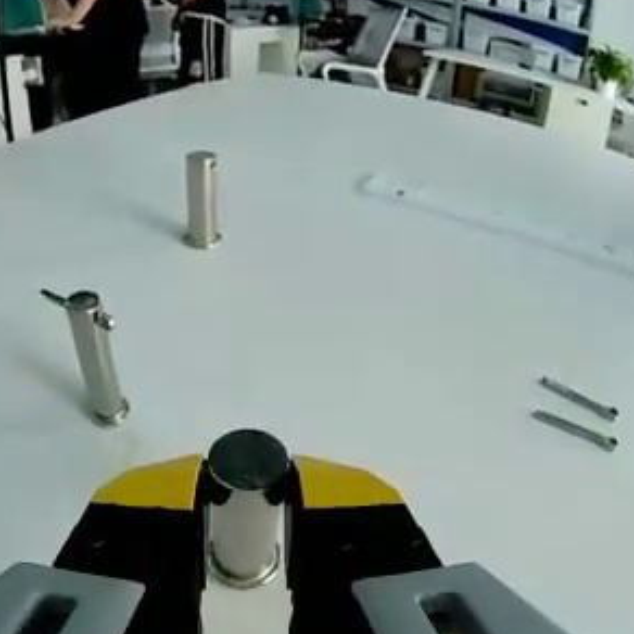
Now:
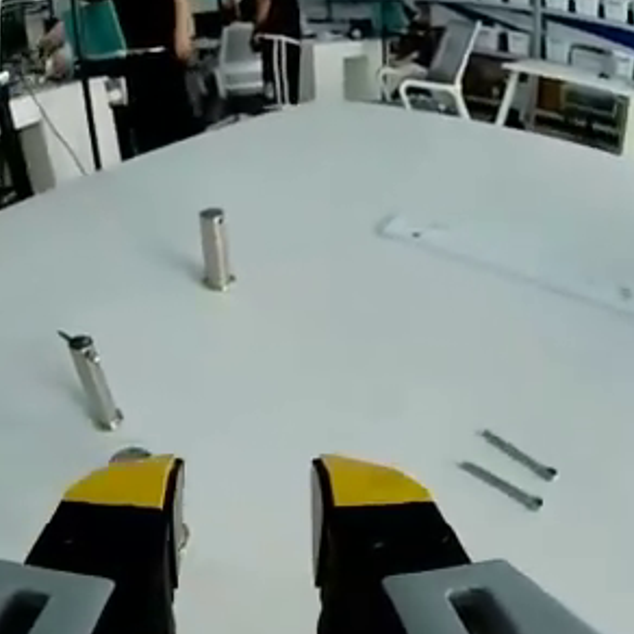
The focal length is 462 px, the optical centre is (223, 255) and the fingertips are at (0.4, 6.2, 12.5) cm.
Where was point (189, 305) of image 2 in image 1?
[174, 263]
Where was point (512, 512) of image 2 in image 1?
[587, 456]
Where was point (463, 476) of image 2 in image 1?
[535, 426]
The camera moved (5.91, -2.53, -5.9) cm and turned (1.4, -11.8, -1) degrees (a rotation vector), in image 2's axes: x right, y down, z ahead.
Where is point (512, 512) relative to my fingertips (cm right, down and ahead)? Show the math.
Match in image 1: (587, 456)
Lens distortion: too large to triangulate
Estimated depth ≈ 17.0 cm
Right of the camera ≈ 14.4 cm
Down from the camera ≈ 12.8 cm
Offset = (right, down, depth) - fingertips = (14.4, 12.8, 17.0) - (0.4, 6.2, 12.5) = (14.0, 6.6, 4.5) cm
Between the fingers? no
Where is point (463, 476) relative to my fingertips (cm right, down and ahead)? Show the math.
Match in image 1: (535, 426)
Lens distortion: too large to triangulate
Estimated depth ≈ 19.6 cm
Right of the camera ≈ 12.5 cm
Down from the camera ≈ 11.5 cm
Offset = (right, down, depth) - fingertips = (12.5, 11.5, 19.6) - (0.4, 6.2, 12.5) = (12.1, 5.3, 7.1) cm
Between the fingers? no
